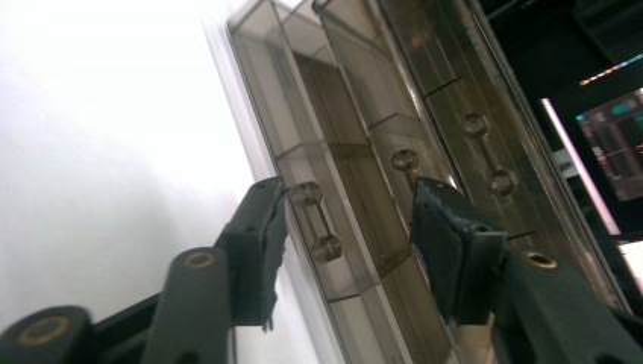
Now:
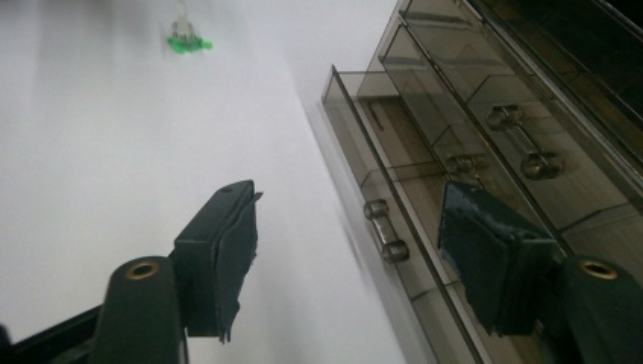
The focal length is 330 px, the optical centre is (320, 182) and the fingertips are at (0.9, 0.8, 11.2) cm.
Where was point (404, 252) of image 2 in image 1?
[337, 249]
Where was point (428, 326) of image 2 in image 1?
[342, 331]
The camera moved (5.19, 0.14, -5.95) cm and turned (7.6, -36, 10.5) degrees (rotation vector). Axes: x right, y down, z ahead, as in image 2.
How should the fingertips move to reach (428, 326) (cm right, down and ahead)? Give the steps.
In image 1: (342, 331)
Lens distortion: small
Corrected for the turn = (342, 331) rotated by (-7.6, 36, -10.5) degrees = (661, 421)
Shift in x = 661 − 428 = 233 px
Pixels from centre = 661 − 320 = 341 px
Depth = (focal length × move right − pixels from centre × move ahead) / shift = (330 × 5.19 − 341 × (-5.95)) / 233 = (1712.7 − (-2028.95)) / 233 = 3741.65 / 233 = 16.1 cm
Right of the camera = (x − centre x) × depth / focal length = (428 − 320) × 16.1 / 330 = 5.3 cm
Down from the camera = (y − centre y) × depth / focal length = (326 − 182) × 16.1 / 330 = 7.0 cm
Offset = (right, down, depth) − fingertips = (5.3, 7.0, 16.1) − (0.9, 0.8, 11.2) = (4.4, 6.2, 4.9) cm
If I closed now, would that point be between the fingertips? no
